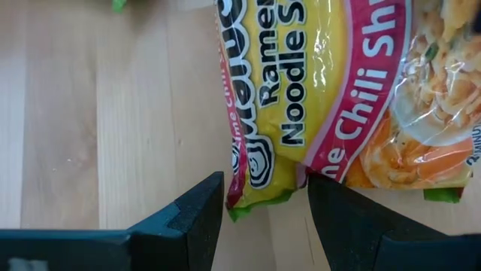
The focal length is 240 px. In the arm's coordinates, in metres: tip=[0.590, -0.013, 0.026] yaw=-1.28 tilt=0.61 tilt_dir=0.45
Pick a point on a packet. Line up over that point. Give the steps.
Packet: pixel (351, 72)
Going straight down, the gripper lands at: (265, 180)
Error right in the image ≈ 0.029 m
Error up in the image ≈ 0.030 m
Image right, in the arm's axes = (cos(yaw), sin(yaw)) = (cos(-1.28), sin(-1.28)) = (0.287, -0.958)
Image up, in the arm's axes = (-sin(yaw), cos(yaw)) = (0.958, 0.287)
Move = error right × image right + error up × image up = 0.029 × (0.287, -0.958) + 0.030 × (0.958, 0.287) = (0.037, -0.019) m
Target = tip + move = (0.590, -0.013) + (0.037, -0.019) = (0.627, -0.032) m
Length of the move = √(0.037² + (-0.019)²) = 0.042 m
Already lined up (within 0.02 m)? 0.042 ≥ 0.02, so no
